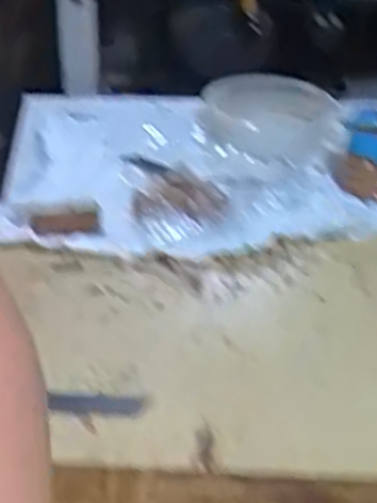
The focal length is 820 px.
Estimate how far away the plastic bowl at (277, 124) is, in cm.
81.3
